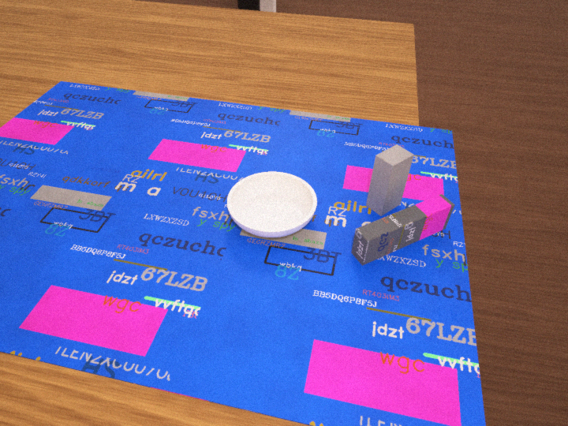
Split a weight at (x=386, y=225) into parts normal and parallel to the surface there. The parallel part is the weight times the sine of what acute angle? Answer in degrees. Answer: 0
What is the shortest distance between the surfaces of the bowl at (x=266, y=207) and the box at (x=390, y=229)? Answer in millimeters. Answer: 49
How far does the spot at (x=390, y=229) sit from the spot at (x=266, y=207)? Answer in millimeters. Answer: 139
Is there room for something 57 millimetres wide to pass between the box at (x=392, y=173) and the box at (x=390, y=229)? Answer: no
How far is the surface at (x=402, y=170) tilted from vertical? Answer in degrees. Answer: 0
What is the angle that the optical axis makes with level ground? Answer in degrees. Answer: 44
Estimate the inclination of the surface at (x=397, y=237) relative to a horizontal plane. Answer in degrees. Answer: 90
